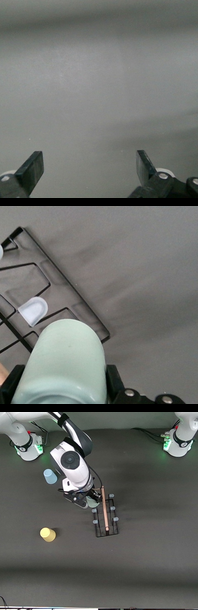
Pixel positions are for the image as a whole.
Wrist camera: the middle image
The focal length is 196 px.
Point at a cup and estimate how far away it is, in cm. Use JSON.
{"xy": [63, 377], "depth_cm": 11.4}
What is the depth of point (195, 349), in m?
0.322
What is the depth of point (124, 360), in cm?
33.8
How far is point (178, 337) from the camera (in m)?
0.320
